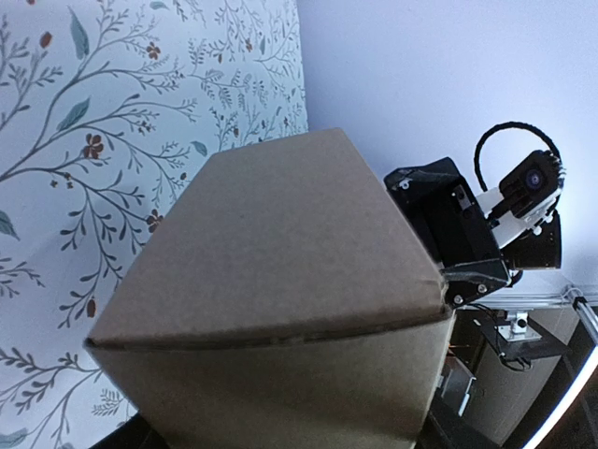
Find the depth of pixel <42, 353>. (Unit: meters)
I'd estimate 0.116 m.
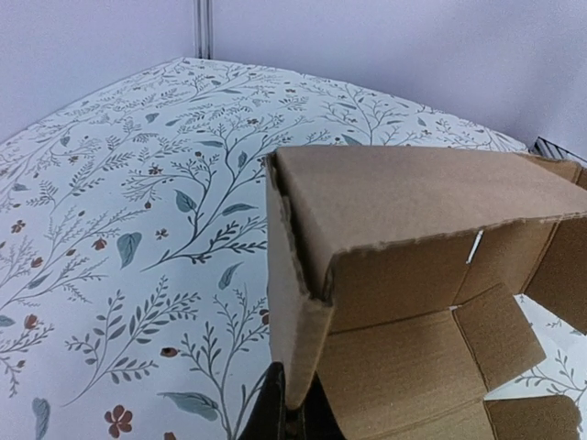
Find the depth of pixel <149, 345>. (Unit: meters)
I'd estimate 0.152 m.
